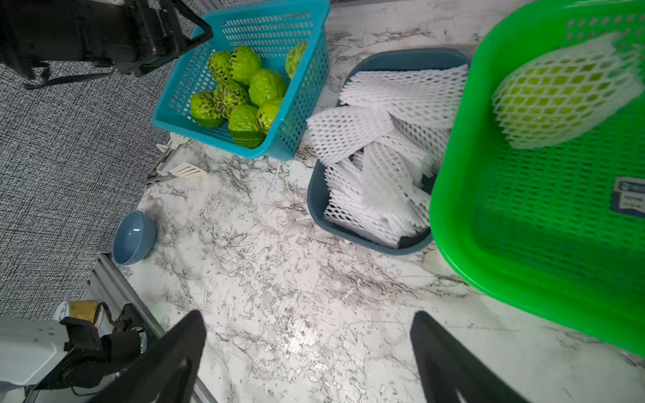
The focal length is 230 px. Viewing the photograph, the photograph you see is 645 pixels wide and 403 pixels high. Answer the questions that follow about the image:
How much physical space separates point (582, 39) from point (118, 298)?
0.876m

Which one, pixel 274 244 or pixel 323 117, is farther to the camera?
pixel 274 244

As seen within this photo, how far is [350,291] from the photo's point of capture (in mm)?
329

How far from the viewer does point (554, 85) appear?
0.714 feet

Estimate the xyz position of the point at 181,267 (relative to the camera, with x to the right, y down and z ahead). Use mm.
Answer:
(-299, 128, 474)

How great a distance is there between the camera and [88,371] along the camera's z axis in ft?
1.204

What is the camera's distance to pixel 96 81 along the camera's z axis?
1.708ft

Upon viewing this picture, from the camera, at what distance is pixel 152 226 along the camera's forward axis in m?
0.528

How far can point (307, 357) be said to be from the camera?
0.328 meters

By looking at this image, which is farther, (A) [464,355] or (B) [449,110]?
(B) [449,110]

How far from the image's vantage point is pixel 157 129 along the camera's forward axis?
2.160 feet

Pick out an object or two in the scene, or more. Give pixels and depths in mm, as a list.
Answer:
- green basket (451, 167): 223 mm
- grey tray (401, 56): 314 mm

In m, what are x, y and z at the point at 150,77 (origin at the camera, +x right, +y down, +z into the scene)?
(-0.475, -0.320, 0.604)

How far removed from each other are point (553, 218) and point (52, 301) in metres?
1.027

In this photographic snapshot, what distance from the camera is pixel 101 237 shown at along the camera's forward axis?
0.619 meters

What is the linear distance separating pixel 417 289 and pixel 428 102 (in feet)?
0.685

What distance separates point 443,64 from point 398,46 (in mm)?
138

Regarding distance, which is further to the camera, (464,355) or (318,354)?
(318,354)
